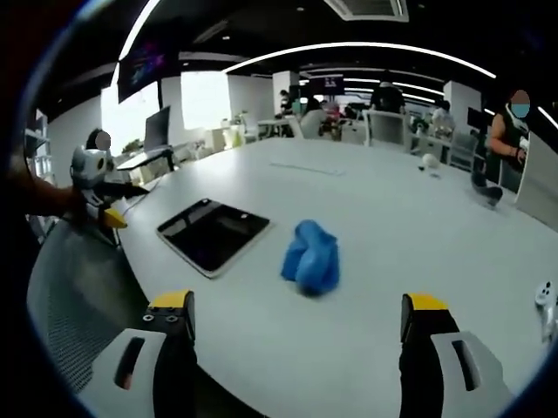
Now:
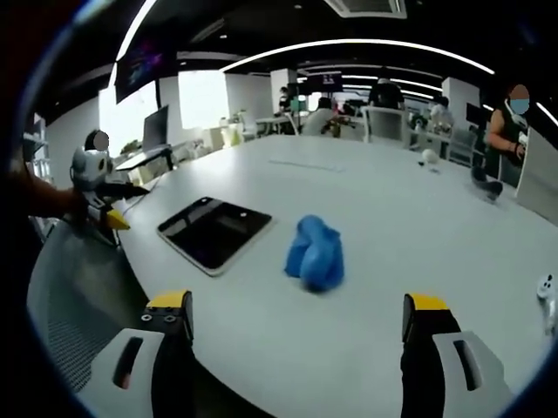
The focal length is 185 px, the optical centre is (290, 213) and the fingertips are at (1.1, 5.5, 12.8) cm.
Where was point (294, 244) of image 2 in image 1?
[291, 248]
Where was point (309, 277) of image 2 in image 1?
[305, 280]
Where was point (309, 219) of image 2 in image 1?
[306, 224]
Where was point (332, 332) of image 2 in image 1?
[328, 334]
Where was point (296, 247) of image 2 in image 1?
[292, 251]
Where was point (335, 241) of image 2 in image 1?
[331, 246]
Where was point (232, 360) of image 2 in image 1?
[229, 360]
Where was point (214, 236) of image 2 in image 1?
[214, 236]
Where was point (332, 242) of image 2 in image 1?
[328, 247]
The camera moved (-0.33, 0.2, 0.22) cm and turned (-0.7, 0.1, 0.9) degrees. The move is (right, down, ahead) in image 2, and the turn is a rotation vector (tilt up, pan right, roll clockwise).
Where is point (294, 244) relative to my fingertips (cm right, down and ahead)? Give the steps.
Match in image 1: (291, 248)
Lens distortion: small
With the camera's turn undone = (291, 248) rotated by (0.7, -0.1, -0.9) degrees = (291, 246)
Disparity in x = 291 - 294 = -3 px, too small to triangulate
Depth by eye: about 27.1 cm
Right of the camera = (x - centre x) * depth / focal length = (294 - 290) * 27.1 / 185 = 0.6 cm
Down from the camera = (y - centre y) * depth / focal length = (244 - 213) * 27.1 / 185 = 4.5 cm
From the fingertips = (right, down, depth) - fingertips = (0.6, 4.5, 27.1) - (1.1, 5.5, 12.8) = (-0.5, -1.0, 14.3) cm
Between the fingers? no
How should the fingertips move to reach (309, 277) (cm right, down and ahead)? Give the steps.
Match in image 1: (305, 280)
Lens distortion: small
With the camera's turn undone = (305, 280) rotated by (0.7, -0.1, -0.9) degrees = (306, 277)
Disparity in x = 306 - 309 = -3 px, too small to triangulate
Depth by eye: about 20.7 cm
Right of the camera: about 2.2 cm
Down from the camera: about 7.5 cm
From the fingertips = (right, down, depth) - fingertips = (2.2, 7.5, 20.7) - (1.1, 5.5, 12.8) = (1.1, 2.0, 7.9) cm
Between the fingers? no
